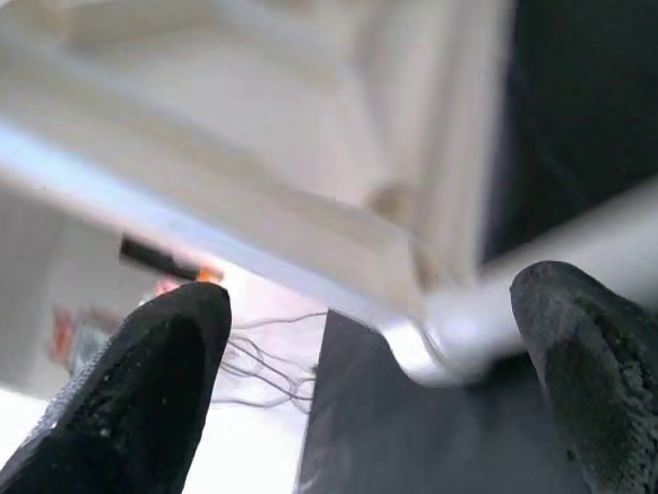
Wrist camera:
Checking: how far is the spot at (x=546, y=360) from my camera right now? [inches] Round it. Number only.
4
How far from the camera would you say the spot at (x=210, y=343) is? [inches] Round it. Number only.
3
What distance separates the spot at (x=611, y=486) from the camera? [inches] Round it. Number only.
3
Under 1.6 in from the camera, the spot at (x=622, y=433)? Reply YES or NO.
NO
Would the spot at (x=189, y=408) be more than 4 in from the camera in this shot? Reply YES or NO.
NO
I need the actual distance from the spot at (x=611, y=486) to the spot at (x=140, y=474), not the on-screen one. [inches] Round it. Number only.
3
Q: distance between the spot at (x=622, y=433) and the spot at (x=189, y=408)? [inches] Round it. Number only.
3
